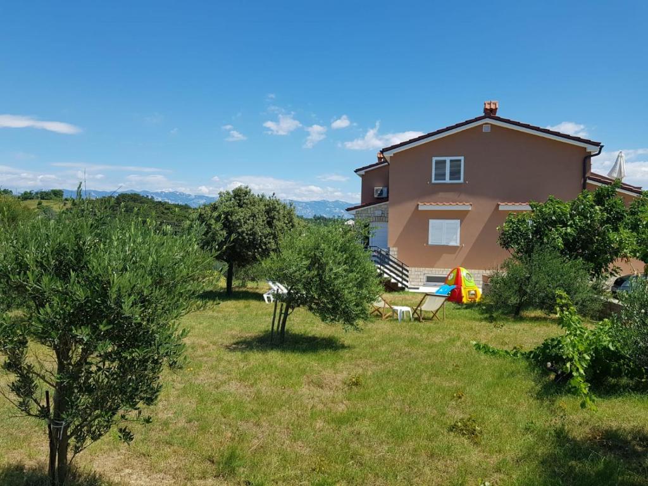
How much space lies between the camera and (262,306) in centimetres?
1664

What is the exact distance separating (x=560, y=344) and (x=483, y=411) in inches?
89.9

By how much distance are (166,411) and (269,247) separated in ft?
39.4

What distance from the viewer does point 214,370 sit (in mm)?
8391

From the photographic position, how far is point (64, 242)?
346 cm

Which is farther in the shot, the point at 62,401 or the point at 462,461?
the point at 462,461

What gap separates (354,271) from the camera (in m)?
10.0

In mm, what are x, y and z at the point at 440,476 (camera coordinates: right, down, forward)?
(1301, 2612, 4785)

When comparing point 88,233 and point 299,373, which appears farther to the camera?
point 299,373

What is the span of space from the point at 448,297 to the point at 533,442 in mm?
12611

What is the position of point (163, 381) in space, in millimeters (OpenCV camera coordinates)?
(-2859, 2476, 7613)

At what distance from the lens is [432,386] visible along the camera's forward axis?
24.8 feet

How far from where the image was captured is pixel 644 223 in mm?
5188

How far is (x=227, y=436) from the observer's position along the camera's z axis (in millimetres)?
5656

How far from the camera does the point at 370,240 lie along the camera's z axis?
23766 millimetres

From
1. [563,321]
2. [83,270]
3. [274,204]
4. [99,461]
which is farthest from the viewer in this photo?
[274,204]

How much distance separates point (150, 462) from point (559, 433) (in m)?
5.23

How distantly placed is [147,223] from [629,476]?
18.8 ft

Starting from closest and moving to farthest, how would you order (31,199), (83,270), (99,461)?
(83,270) → (99,461) → (31,199)

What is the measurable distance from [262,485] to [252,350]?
5.31 metres

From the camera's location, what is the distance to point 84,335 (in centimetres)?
316

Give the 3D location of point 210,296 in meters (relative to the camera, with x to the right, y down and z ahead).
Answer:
(-5.17, 2.44, 19.45)

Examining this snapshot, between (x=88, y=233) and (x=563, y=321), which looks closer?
(x=88, y=233)
